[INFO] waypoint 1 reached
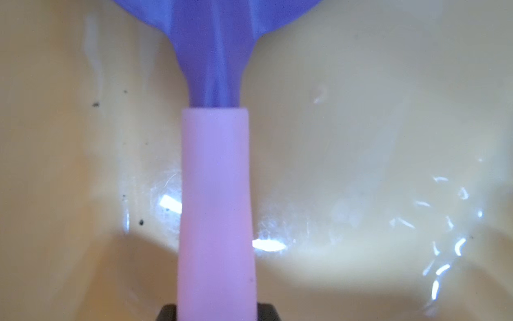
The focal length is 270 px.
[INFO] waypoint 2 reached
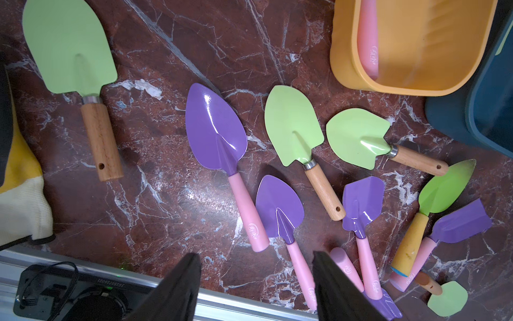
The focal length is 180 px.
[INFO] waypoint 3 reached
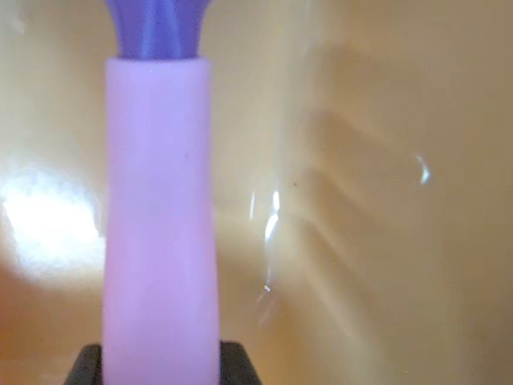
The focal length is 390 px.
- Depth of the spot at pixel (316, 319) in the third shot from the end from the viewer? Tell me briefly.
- It's roughly 5.1 inches from the lens.
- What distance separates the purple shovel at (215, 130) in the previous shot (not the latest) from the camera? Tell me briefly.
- Looks like 9.0 inches.
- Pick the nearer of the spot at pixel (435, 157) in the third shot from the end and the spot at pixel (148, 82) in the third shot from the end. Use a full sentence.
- Pretty sure it's the spot at pixel (148, 82) in the third shot from the end.
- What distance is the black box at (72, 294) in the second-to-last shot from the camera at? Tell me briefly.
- Roughly 9.4 inches from the viewpoint.
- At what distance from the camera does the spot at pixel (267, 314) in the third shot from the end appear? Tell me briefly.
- Maybe 2.8 inches.
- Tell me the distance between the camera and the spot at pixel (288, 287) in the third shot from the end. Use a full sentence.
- The camera is 4.8 inches from the spot at pixel (288, 287) in the third shot from the end.
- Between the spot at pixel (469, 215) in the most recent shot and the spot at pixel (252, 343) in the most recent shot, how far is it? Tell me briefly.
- Roughly 3.3 inches in a straight line.
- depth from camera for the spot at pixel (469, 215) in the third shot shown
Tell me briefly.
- That's 3.0 inches.
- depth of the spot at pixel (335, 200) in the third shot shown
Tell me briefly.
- Around 4.2 inches.
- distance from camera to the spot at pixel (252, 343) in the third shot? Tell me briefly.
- 5.4 inches or so.
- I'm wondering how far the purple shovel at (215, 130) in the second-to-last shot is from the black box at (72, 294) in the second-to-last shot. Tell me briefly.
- Best guess: 11.0 inches.
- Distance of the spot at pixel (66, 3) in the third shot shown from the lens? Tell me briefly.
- Looks like 2.9 inches.
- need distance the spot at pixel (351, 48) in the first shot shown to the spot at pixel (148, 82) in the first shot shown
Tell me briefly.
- Looks like 2.4 inches.
